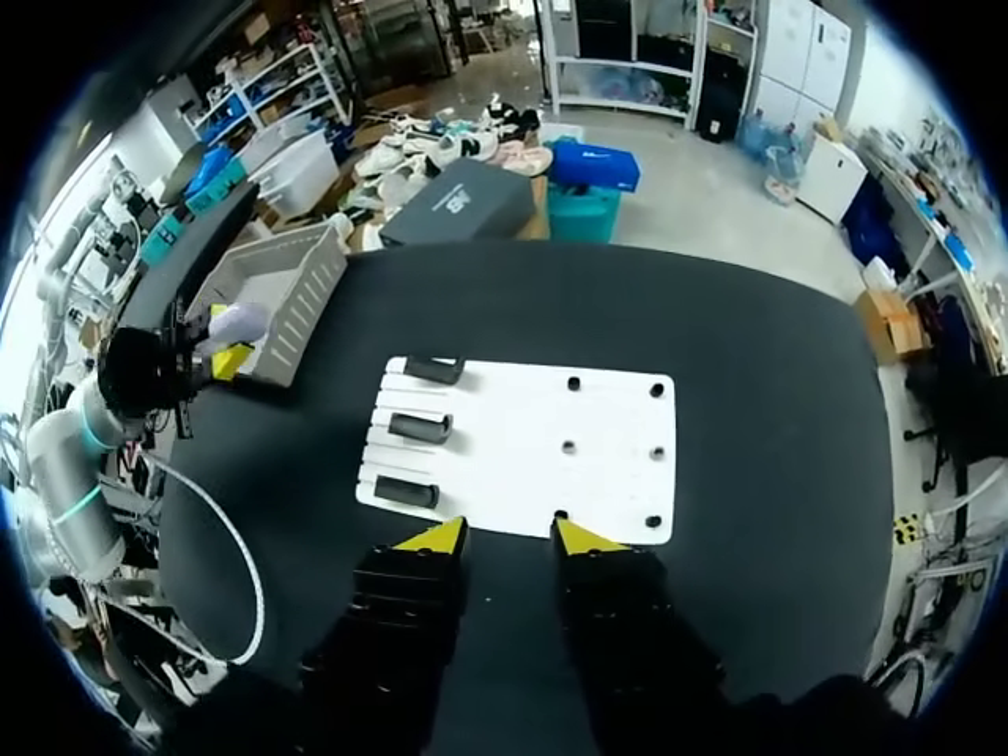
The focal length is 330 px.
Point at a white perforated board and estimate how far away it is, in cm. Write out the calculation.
Location: (501, 471)
Endpoints: (512, 533), (525, 366)
Size in the image = √((525 − 512)² + (533 − 366)²) = 168 px
True size ≈ 15.6 cm
Depth = focal length × true size ÷ size in the image = 330 × 15.6 ÷ 168 = 30.6 cm
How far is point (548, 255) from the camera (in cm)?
38.8
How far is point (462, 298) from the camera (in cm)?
37.9
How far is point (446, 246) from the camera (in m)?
0.421
